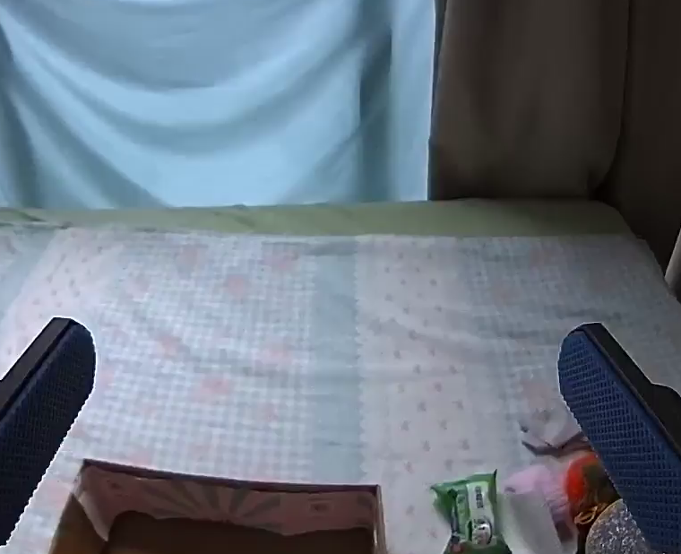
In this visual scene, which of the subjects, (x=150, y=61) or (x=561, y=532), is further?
(x=150, y=61)

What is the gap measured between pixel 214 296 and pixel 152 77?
574 millimetres

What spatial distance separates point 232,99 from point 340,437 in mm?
803

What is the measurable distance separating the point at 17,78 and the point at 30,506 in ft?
3.368

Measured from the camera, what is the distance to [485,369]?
755 millimetres

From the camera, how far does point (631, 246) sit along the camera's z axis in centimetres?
91.8

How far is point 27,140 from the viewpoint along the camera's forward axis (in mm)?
1235

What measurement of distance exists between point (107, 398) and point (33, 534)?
0.236m

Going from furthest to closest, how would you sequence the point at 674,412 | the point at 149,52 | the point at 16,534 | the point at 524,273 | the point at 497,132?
the point at 149,52
the point at 497,132
the point at 524,273
the point at 16,534
the point at 674,412

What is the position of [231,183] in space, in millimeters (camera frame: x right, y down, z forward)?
(-262, -222, 1299)

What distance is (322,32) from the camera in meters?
1.076

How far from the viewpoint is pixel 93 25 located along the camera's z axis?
3.452ft

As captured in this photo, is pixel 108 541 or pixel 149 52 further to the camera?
pixel 149 52

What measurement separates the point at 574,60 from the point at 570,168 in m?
0.229

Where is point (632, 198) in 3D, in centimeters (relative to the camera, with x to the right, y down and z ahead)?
(61.0, -14.0, 103.6)

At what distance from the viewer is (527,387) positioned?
2.368 ft

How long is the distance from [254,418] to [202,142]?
75.0cm

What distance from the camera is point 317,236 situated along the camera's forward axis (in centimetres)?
99.9

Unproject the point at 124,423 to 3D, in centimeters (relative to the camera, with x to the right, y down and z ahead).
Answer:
(-28.8, 21.0, 69.7)

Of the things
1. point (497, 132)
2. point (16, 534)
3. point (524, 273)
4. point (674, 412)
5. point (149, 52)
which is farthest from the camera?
point (149, 52)

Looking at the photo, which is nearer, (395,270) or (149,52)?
(395,270)

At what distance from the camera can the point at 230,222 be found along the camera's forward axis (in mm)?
1045

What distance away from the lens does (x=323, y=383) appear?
75.6 centimetres
